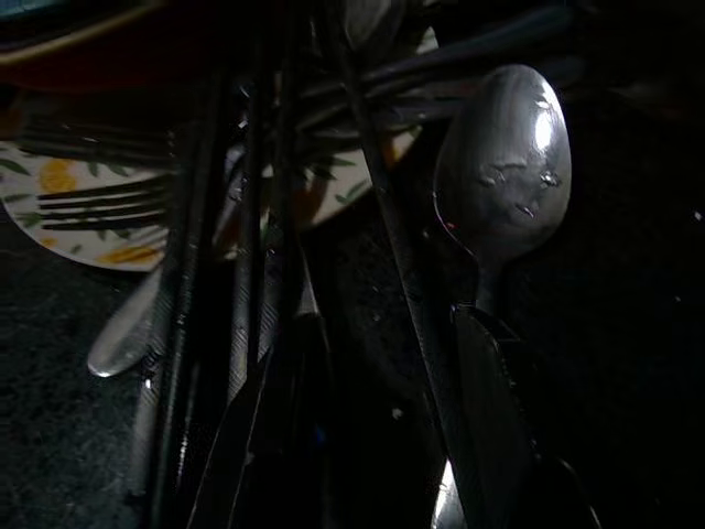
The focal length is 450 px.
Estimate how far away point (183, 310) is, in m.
0.12
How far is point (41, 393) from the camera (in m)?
0.12
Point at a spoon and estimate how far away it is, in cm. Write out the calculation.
Pixel: (502, 170)
Edges: (444, 142), (557, 226)
Apparent span = √((557 − 444)² + (226 − 142)²) = 141 px
Actual span ≈ 4.4 cm
Distance = focal length × actual span ÷ apparent span = 450 × 4.4 ÷ 141 = 14.0 cm
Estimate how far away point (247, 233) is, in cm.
13.1
